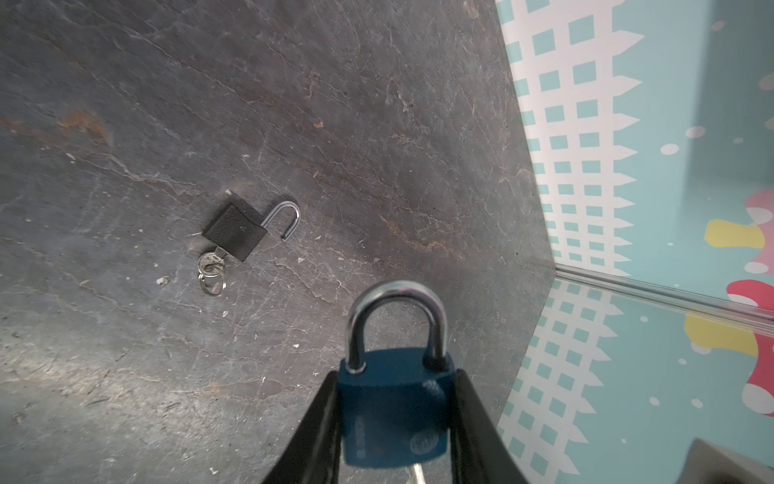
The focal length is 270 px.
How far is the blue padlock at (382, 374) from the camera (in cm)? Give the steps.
Physical span ≈ 3.5 cm
Opposite edges: (338, 374), (453, 374)
Span in the image = 453 − 338 = 115 px
Depth = focal length × physical span ÷ span in the image = 270 × 3.5 ÷ 115 = 8.2 cm
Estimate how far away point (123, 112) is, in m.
0.16
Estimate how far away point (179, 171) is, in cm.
17.7
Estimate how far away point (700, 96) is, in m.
0.37
